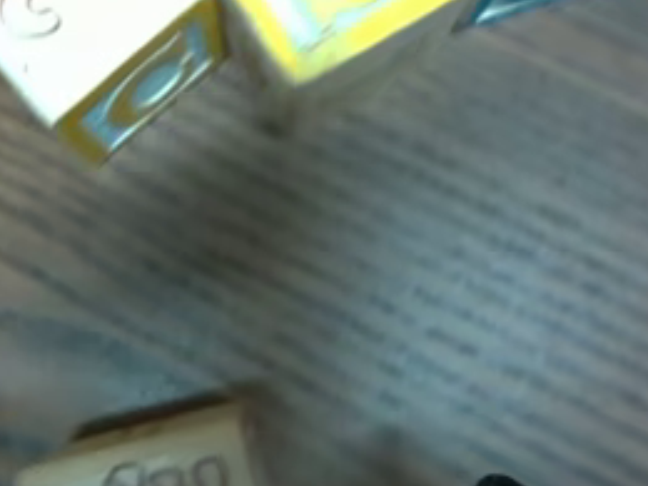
Operator: Relative to the camera, is the surface at [71, 18] farther off than the surface at [61, 385]?
Options: Yes | No
Robot: No
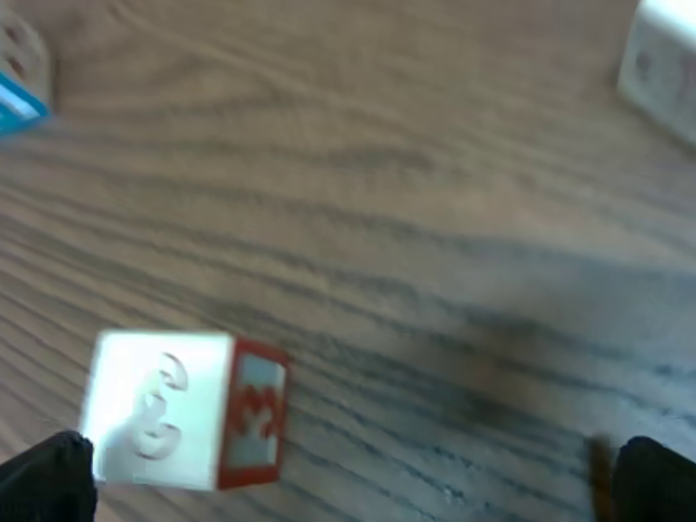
Operator: Relative to the camera, is the surface at [53, 179] farther off than the surface at [416, 53]?
Options: No | Yes
Robot: Yes
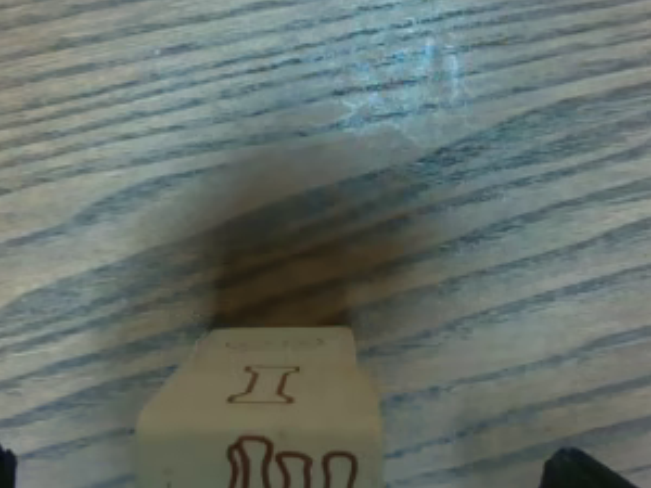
Operator: Relative to the camera, is the surface at [148, 356] farther off than the surface at [215, 469]?
Options: No | Yes
Robot: Yes
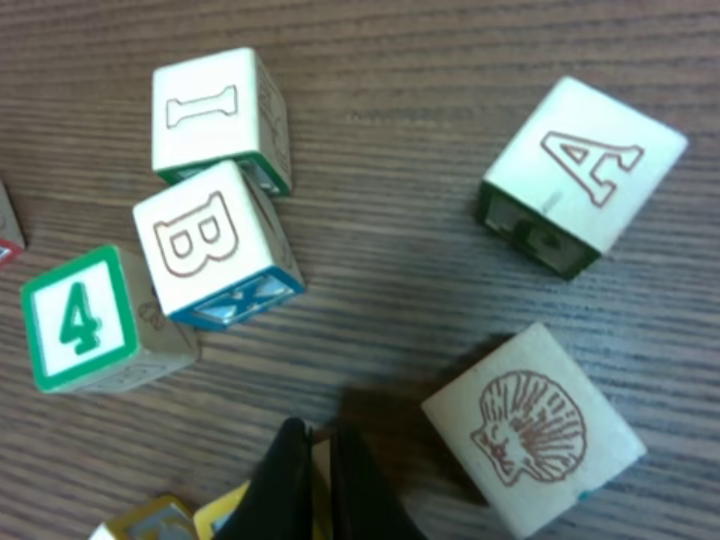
Operator: Relative to the camera, is the surface at [353, 209] farther off than the surface at [662, 392]?
Options: No | Yes
Robot: Yes
